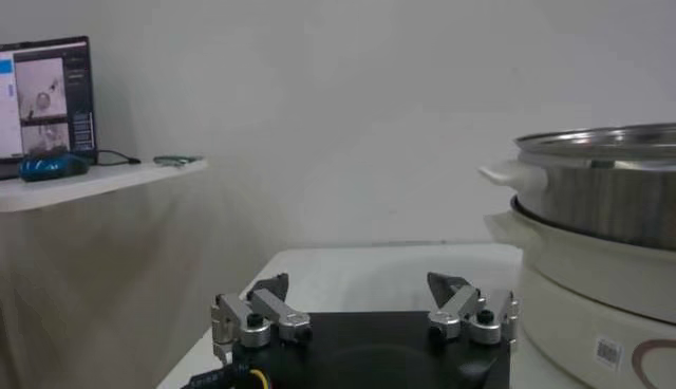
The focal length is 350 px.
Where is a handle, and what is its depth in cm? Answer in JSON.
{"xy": [514, 174], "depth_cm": 33.1}
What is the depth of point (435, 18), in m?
0.62
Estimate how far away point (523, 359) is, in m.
0.35
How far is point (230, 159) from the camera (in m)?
0.74
